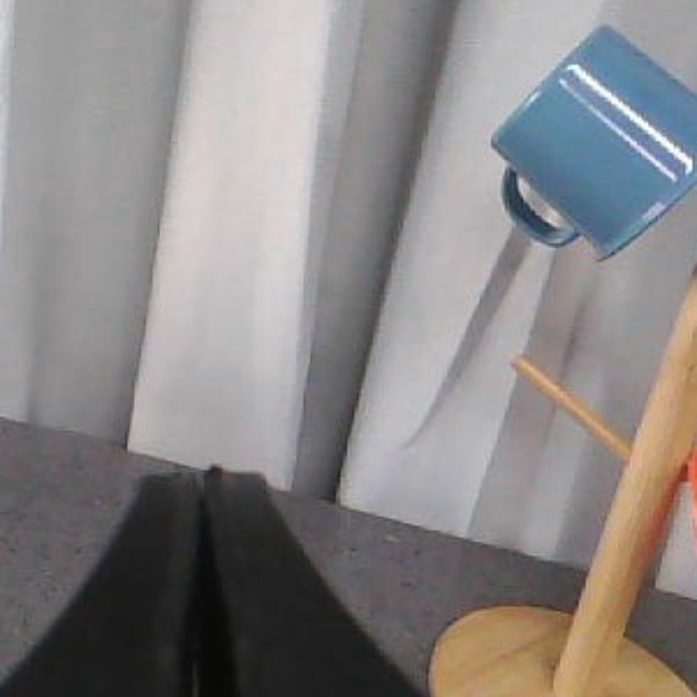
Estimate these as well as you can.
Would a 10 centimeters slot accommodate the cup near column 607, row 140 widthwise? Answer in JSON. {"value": true}
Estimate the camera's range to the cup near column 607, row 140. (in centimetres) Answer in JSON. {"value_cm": 42.8}
